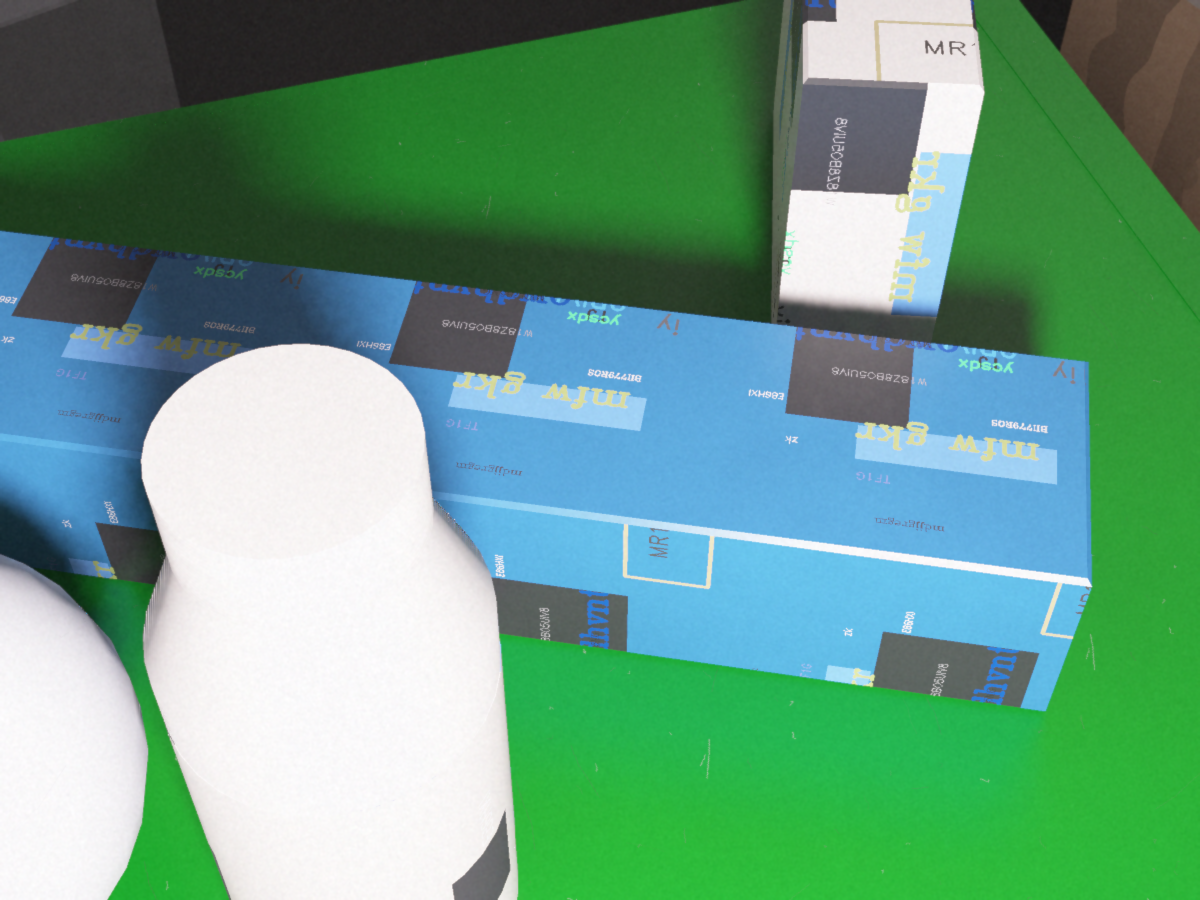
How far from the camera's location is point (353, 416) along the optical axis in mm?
188

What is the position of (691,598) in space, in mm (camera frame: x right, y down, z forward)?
(15, 24, 277)

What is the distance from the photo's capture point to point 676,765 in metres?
0.28

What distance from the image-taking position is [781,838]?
0.27m

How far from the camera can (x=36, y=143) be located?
1.238 ft

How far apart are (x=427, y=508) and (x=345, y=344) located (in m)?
0.10

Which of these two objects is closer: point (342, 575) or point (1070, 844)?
point (342, 575)

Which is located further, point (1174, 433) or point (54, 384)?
point (1174, 433)

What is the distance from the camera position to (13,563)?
241 mm

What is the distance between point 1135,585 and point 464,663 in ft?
0.48

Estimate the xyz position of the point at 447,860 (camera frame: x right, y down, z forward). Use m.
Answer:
(-0.020, 0.053, 0.224)

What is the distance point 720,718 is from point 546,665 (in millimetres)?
31

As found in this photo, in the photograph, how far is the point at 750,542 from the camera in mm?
263

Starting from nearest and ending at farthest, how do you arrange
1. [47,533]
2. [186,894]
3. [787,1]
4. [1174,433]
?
[186,894] → [47,533] → [1174,433] → [787,1]

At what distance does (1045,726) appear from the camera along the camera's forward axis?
0.28m

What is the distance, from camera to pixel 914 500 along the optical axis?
26.7 cm

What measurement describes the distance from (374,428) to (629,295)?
166mm
